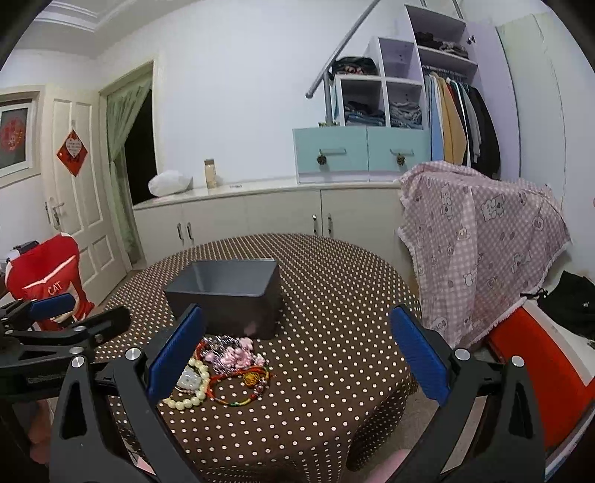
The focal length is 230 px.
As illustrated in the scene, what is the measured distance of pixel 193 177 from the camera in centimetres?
154.6

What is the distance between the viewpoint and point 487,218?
1.895 ft

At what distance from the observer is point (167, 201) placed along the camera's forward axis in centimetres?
115.0

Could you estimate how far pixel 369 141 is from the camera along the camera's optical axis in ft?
3.413

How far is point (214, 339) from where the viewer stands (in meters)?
0.264

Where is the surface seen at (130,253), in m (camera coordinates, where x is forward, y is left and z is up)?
(2.092, 1.870, -0.128)

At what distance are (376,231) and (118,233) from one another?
7.799 ft

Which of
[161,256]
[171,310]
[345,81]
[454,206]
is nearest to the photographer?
[171,310]

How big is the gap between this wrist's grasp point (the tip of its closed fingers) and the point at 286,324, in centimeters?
17.6

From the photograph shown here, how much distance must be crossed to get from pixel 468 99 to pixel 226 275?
1.446 meters

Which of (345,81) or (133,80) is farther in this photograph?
(133,80)

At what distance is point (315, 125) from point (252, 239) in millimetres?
1086

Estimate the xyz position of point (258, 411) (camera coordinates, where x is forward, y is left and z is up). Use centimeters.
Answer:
(16.9, 3.6, -15.8)

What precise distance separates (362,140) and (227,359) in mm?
1116

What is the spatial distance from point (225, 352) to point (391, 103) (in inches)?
51.74

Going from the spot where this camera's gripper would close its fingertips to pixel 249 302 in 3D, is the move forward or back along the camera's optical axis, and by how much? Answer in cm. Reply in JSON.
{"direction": "forward", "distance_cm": 11.7}

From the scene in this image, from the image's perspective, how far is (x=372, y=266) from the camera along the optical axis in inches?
16.22

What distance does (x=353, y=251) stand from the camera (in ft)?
1.599

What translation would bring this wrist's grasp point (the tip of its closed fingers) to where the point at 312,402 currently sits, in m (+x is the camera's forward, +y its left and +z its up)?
(0.049, -0.014, -0.115)

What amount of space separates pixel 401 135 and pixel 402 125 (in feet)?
0.270

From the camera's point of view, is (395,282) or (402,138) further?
(402,138)

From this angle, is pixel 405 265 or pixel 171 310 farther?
pixel 405 265

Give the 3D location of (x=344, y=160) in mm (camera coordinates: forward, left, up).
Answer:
(1090, -239, 410)

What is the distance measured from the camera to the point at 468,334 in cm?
70.6

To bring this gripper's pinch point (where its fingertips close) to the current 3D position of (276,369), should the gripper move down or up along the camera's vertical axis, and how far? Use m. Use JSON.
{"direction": "down", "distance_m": 0.101}

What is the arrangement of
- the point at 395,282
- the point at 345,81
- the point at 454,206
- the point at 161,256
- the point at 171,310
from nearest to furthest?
1. the point at 171,310
2. the point at 395,282
3. the point at 454,206
4. the point at 345,81
5. the point at 161,256

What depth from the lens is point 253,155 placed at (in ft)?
4.783
